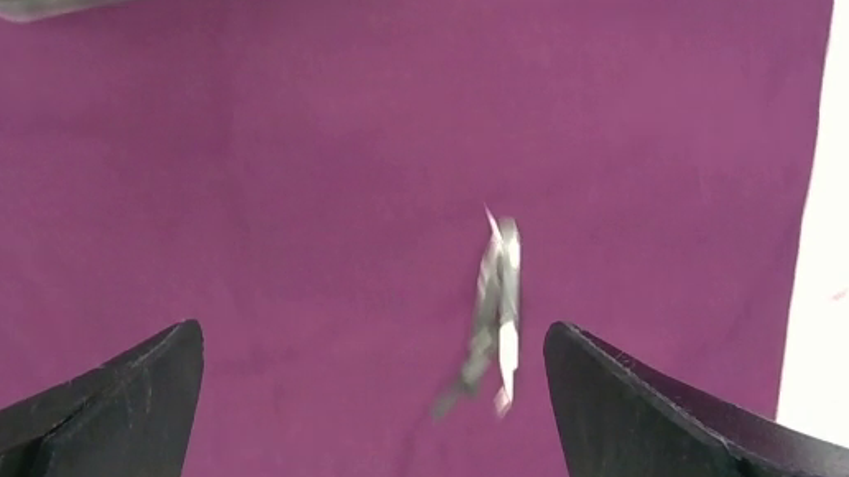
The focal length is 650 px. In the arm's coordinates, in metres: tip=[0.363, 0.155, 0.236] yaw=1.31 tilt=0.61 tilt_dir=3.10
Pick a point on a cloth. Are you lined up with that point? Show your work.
Cloth: pixel (269, 155)
Where the gripper would land if lowered straight down: (435, 178)
Error right in the picture ~ -0.095 m
Error up in the picture ~ 0.011 m
Picture right, in the arm's axes = (cos(yaw), sin(yaw)) = (cos(1.31), sin(1.31)) = (0.258, 0.966)
Picture up, in the arm's axes = (-sin(yaw), cos(yaw)) = (-0.966, 0.258)
Move = error right * picture right + error up * picture up = -0.095 * (0.258, 0.966) + 0.011 * (-0.966, 0.258) = (-0.035, -0.089) m
Target = tip + move = (0.363, 0.155) + (-0.035, -0.089) = (0.328, 0.066) m
Length of the move = sqrt((-0.035)**2 + (-0.089)**2) = 0.096 m
Lined up (within 0.02 m)? 0.096 >= 0.02, so no
